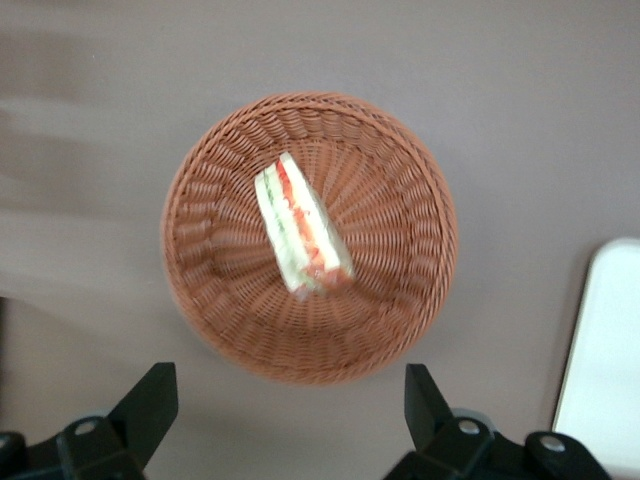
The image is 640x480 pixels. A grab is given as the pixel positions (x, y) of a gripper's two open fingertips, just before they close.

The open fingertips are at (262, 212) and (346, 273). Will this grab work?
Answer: No

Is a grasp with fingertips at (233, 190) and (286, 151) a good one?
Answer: No

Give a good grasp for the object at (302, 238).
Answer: [[264, 254], [335, 213]]

